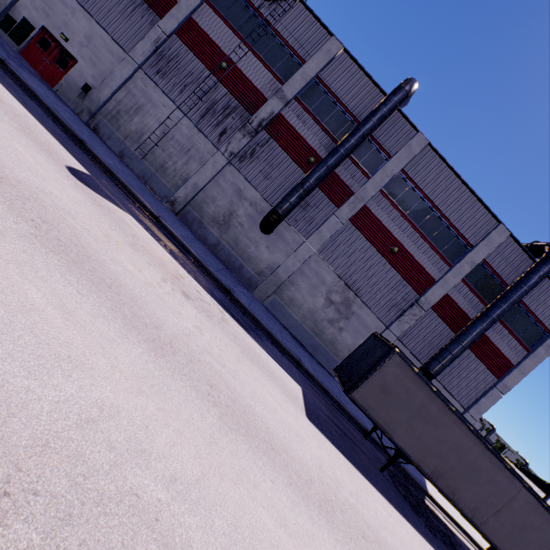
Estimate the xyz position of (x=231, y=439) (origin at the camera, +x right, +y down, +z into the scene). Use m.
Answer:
(-0.82, 3.13, 5.23)

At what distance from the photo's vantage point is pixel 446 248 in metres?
18.3

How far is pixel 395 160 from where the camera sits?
1759 centimetres

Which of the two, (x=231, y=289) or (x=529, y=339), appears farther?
(x=529, y=339)

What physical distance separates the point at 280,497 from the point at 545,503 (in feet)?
44.4

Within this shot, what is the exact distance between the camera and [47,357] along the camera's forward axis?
11.6 ft

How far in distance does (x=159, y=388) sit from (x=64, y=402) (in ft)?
5.32

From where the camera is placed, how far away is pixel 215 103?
17516mm

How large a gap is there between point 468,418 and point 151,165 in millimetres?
27115

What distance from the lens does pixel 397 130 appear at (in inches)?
696

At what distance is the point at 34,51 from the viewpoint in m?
17.4

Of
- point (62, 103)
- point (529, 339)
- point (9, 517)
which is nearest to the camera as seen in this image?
point (9, 517)

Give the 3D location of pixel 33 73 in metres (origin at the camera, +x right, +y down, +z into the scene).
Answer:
(-14.17, -11.81, 16.11)

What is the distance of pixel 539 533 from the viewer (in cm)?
1121

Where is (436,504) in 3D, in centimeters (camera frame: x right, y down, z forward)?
(845, 1200, 1441)

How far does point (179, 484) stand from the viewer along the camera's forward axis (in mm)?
3637

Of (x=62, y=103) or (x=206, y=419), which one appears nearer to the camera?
(x=206, y=419)

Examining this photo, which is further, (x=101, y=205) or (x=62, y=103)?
(x=62, y=103)

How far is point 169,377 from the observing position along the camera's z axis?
17.0ft

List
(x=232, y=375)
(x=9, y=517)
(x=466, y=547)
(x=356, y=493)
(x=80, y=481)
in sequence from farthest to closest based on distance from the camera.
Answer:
(x=466, y=547) → (x=356, y=493) → (x=232, y=375) → (x=80, y=481) → (x=9, y=517)

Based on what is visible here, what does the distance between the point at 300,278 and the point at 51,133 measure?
14141 millimetres

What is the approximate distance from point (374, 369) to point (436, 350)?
1038 centimetres

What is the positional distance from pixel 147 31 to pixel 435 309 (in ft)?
84.4
